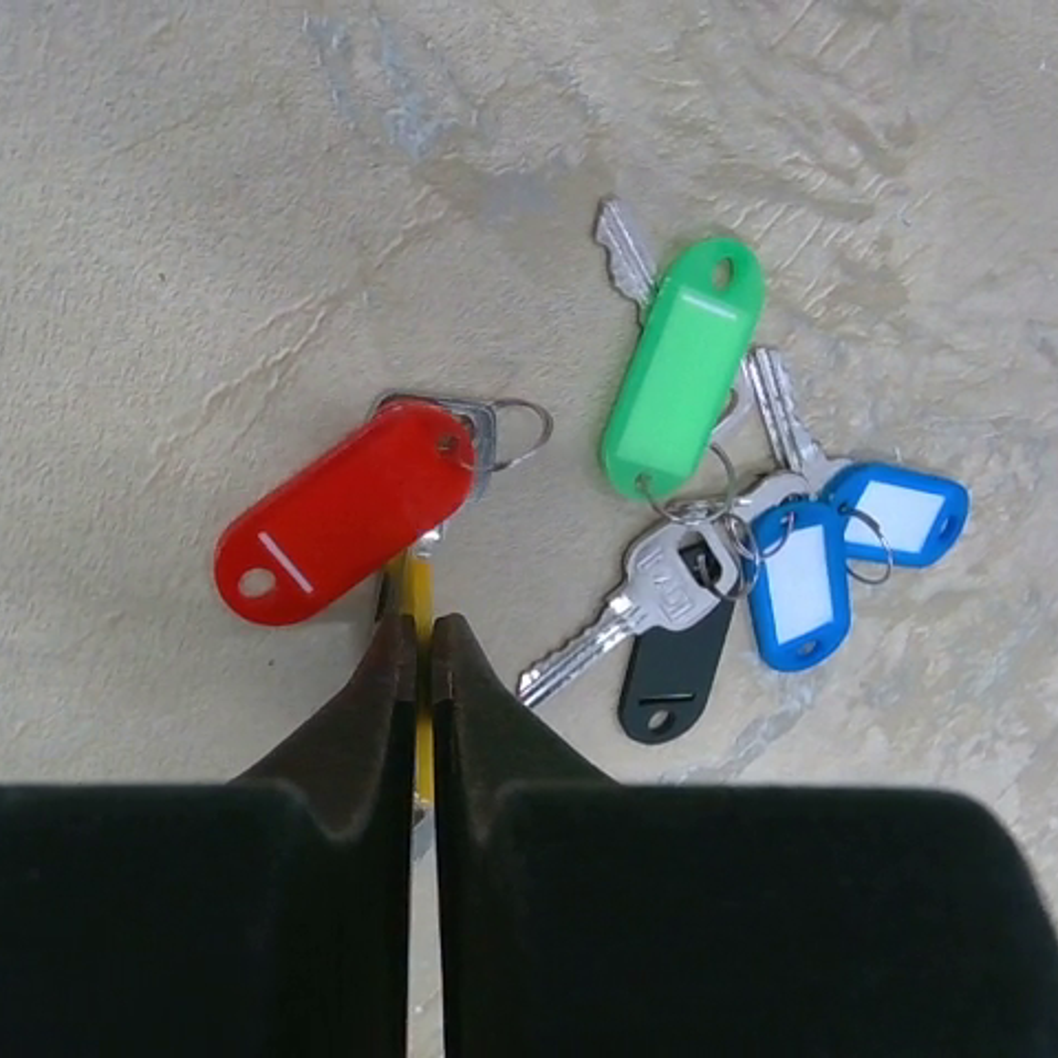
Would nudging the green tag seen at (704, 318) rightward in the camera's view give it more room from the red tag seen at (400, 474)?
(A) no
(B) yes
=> B
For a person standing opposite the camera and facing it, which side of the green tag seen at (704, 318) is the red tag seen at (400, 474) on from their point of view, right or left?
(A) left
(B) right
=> B
